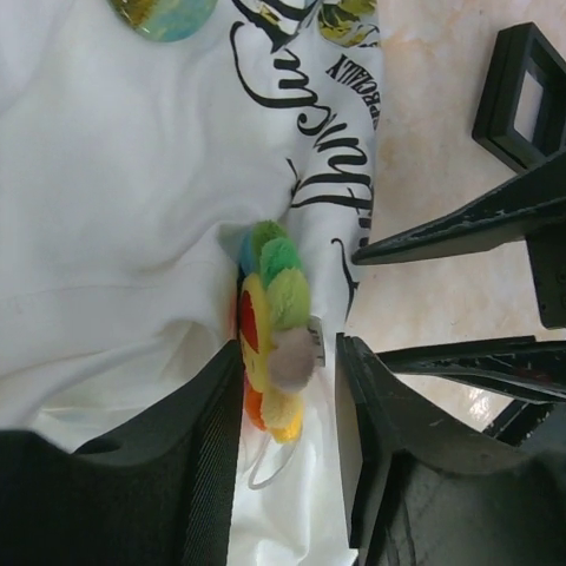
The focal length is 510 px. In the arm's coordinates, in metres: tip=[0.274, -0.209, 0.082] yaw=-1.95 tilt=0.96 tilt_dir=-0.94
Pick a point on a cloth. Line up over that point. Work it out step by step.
Cloth: at (38, 158)
Where the gripper would land: (281, 345)
Offset right in the picture: about -0.058 m
Offset up in the picture: about 0.054 m
Picture right, in the arm's axes = (cos(yaw), sin(yaw)) = (cos(-1.95), sin(-1.95)) = (-0.370, -0.929)
Picture up, in the arm's axes = (-sin(yaw), cos(yaw)) = (0.929, -0.370)
Move = offset right * picture right + offset up * picture up = -0.058 * (-0.370, -0.929) + 0.054 * (0.929, -0.370) = (0.072, 0.034) m
Goal = tip + move = (0.274, -0.209) + (0.072, 0.034) = (0.346, -0.175) m
Length of the move = sqrt(0.072^2 + 0.034^2) = 0.080 m
Lined up before moving (within 0.02 m)? 0.080 >= 0.02, so no
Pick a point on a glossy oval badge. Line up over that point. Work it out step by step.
Glossy oval badge: at (152, 22)
Where the gripper would land: (281, 345)
Offset right in the picture: about -0.024 m
Offset up in the picture: about 0.099 m
Picture right, in the arm's axes = (cos(yaw), sin(yaw)) = (cos(-1.95), sin(-1.95)) = (-0.370, -0.929)
Picture up, in the arm's axes = (-sin(yaw), cos(yaw)) = (0.929, -0.370)
Move = offset right * picture right + offset up * picture up = -0.024 * (-0.370, -0.929) + 0.099 * (0.929, -0.370) = (0.101, -0.014) m
Goal = tip + move = (0.274, -0.209) + (0.101, -0.014) = (0.375, -0.223) m
Length of the move = sqrt(0.101^2 + (-0.014)^2) = 0.102 m
Lined up before moving (within 0.02 m)? 0.102 >= 0.02, so no
